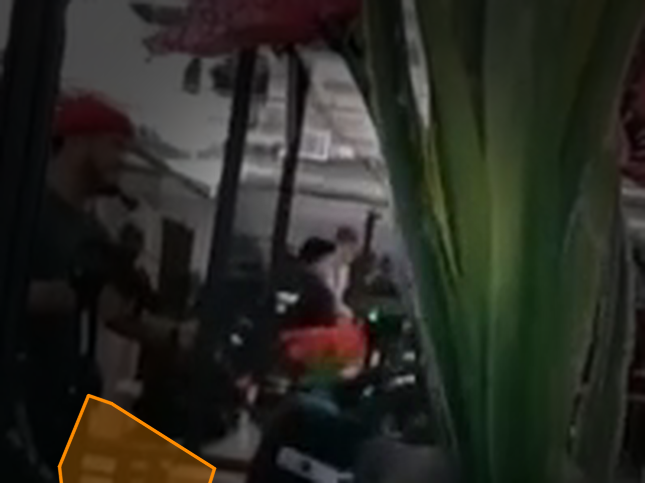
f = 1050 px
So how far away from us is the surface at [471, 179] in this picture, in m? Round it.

approximately 0.1 meters

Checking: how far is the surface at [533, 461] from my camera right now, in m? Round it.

approximately 0.1 meters

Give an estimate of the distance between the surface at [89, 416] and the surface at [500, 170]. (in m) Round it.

approximately 2.3 meters

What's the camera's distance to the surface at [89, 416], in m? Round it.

approximately 2.3 meters

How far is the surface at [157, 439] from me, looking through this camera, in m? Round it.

approximately 2.3 meters

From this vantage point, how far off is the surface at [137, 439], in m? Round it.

approximately 2.3 meters

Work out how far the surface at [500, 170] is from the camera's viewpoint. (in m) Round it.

approximately 0.1 meters

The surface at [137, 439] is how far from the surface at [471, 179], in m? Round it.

approximately 2.3 meters

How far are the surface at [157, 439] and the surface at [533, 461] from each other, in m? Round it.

approximately 2.3 meters

